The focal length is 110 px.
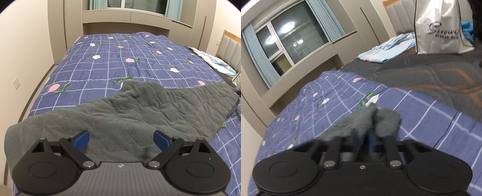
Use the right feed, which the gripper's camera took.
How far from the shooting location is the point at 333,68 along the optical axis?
1.711 metres

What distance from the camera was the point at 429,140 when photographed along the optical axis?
0.148m

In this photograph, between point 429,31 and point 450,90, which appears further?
point 429,31

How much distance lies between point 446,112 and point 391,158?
0.168 m

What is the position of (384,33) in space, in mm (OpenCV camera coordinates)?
(389, -1254, 1714)

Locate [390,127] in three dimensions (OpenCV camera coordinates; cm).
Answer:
(4.2, 3.6, 16.7)

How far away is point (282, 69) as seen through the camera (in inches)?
67.43

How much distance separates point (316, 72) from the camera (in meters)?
1.591

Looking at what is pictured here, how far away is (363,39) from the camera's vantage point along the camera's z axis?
1602 millimetres

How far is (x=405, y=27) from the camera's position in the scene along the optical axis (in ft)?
3.547

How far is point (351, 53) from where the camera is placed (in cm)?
160.5

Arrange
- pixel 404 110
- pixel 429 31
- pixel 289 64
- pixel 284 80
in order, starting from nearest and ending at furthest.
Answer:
1. pixel 404 110
2. pixel 429 31
3. pixel 284 80
4. pixel 289 64

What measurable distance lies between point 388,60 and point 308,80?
138.4cm

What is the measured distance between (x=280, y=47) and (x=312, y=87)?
166.9cm

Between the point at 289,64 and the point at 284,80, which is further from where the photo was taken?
the point at 289,64

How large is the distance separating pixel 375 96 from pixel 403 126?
14.4 cm

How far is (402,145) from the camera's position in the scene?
81mm

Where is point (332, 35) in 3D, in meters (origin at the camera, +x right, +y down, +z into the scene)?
(-0.565, -1.259, 1.748)

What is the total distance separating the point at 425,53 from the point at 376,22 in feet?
5.211

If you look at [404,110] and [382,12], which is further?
[382,12]

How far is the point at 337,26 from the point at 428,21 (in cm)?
192.1

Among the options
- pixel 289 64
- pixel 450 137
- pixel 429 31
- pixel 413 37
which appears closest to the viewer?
pixel 450 137

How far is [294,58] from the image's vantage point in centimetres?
182.7
